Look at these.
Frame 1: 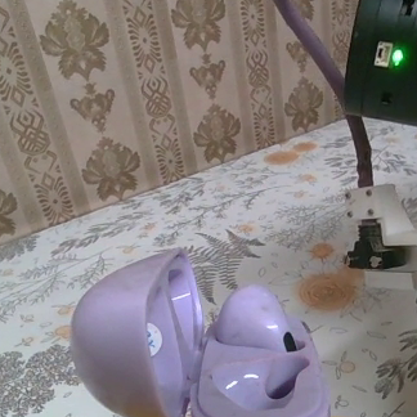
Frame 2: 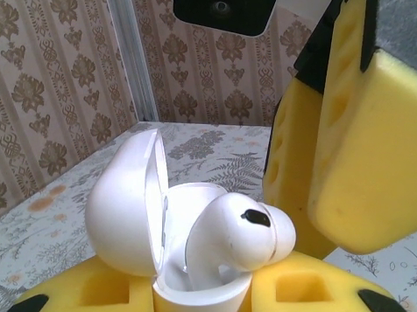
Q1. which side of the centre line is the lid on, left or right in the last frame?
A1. left

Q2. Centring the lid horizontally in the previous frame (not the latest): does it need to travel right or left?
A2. right

